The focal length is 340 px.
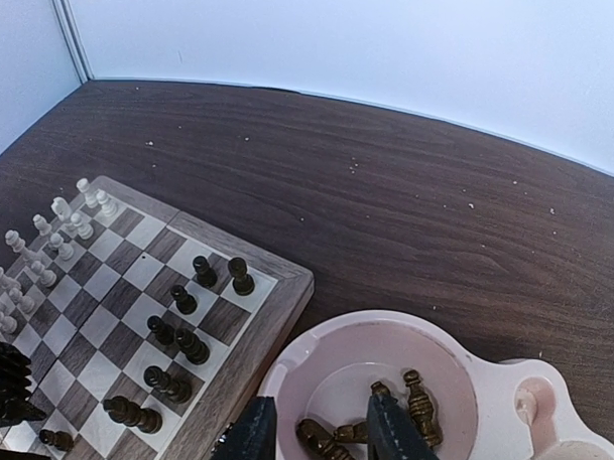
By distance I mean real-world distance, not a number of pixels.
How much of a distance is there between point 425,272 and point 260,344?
0.518 feet

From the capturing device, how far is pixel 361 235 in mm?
319

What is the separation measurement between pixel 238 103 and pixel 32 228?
1.124ft

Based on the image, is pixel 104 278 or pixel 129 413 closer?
pixel 129 413

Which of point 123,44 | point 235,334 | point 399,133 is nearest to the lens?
point 235,334

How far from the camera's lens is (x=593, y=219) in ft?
1.067

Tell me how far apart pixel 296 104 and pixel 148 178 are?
234 mm

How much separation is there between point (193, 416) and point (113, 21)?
2.308 ft

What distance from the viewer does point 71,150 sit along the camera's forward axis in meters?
0.438

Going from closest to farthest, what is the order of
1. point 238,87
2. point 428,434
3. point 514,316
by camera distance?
point 428,434
point 514,316
point 238,87

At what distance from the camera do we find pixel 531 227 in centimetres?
31.9

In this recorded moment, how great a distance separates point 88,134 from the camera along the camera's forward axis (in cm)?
46.3

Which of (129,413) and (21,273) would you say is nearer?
(129,413)

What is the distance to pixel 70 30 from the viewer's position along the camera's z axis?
0.548m

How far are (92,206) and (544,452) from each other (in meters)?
0.451

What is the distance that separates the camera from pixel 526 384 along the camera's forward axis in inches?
6.96

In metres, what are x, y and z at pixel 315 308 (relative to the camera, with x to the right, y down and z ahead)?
(0.006, 0.064, 0.273)

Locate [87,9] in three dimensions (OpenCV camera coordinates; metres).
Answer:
(-0.464, -0.460, 0.509)

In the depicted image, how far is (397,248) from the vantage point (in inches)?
12.15

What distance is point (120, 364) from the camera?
0.215 m

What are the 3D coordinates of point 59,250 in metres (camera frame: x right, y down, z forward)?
(-0.238, 0.019, 0.270)

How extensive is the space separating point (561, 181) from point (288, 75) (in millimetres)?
438
